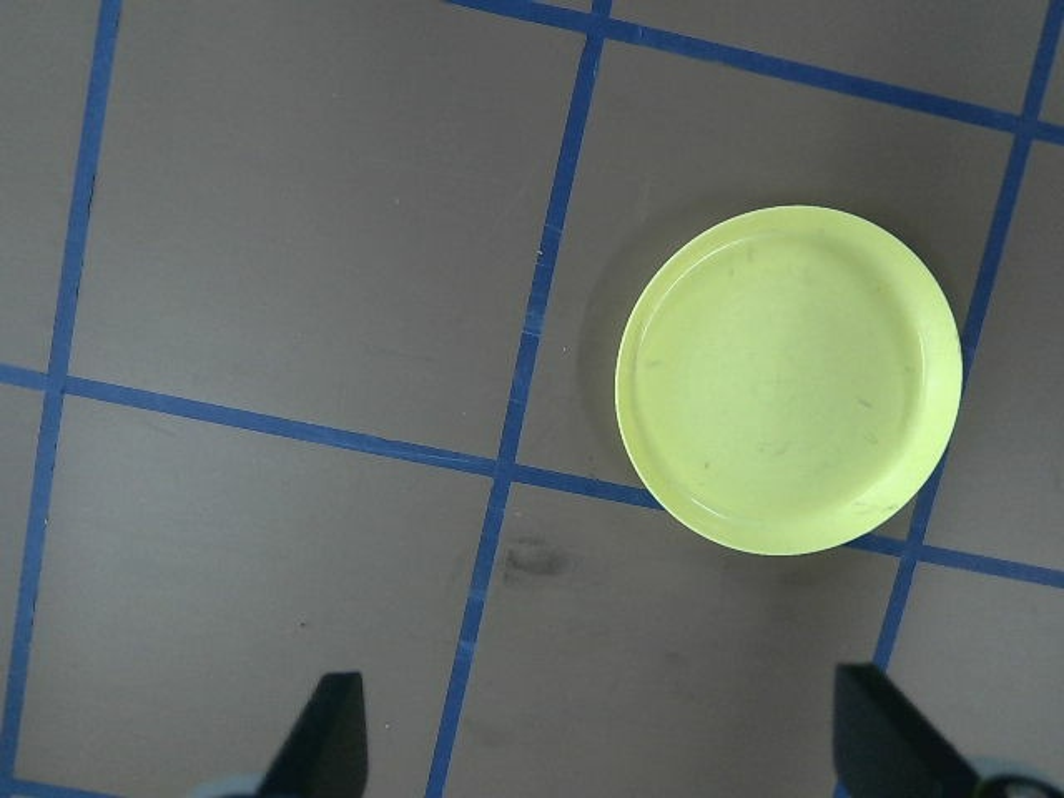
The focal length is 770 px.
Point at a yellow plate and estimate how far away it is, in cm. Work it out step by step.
Location: (788, 364)
Edge pixels: (788, 206), (788, 552)
Size in pixels = 552 − 206 = 346 px
Physical size ≈ 18.5 cm
Depth = focal length × physical size / size in pixels = 770 × 18.5 / 346 = 41.2 cm
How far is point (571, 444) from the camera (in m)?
0.424
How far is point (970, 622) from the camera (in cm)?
44.6
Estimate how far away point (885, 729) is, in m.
0.123
